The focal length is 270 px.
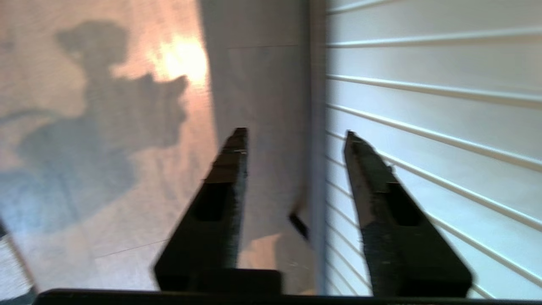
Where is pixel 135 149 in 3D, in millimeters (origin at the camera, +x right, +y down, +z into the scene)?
(-209, -7, 416)

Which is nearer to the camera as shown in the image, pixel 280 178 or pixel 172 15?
pixel 172 15

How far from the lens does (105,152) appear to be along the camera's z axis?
1.318 ft

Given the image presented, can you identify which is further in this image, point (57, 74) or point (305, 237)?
point (305, 237)

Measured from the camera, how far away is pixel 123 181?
42.4cm

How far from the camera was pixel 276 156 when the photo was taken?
0.506 m

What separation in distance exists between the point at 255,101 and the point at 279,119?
2.18 inches

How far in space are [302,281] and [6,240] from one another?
545 mm

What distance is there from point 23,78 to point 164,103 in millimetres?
168

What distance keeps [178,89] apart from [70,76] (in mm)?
138

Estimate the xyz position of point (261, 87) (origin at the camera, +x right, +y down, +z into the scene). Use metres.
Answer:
(-0.017, -0.111, 0.454)

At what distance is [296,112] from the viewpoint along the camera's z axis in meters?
0.492

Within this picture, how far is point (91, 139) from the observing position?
390mm

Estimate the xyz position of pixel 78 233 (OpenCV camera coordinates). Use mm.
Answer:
(-303, 124, 421)

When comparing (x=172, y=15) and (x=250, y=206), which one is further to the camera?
(x=250, y=206)

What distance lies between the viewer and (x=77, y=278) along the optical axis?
440 mm

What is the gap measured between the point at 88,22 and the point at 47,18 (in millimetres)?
43

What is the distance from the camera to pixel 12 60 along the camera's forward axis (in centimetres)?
33.3

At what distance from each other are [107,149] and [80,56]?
0.430 ft

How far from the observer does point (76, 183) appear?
39.9 cm

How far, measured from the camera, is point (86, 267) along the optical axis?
441 mm
